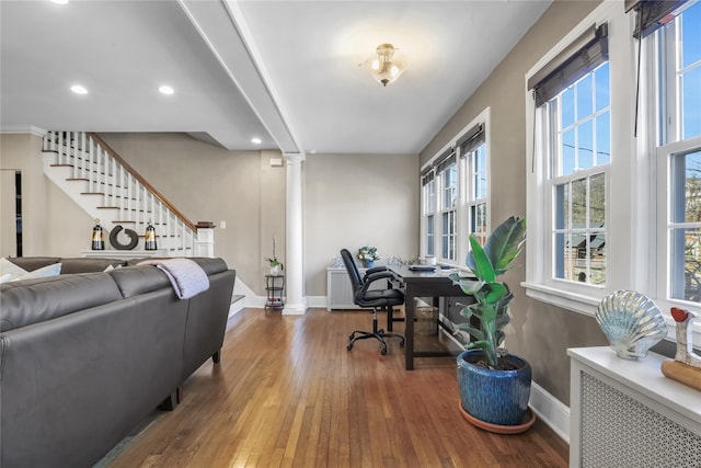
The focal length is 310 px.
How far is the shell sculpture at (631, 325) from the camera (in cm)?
110.7
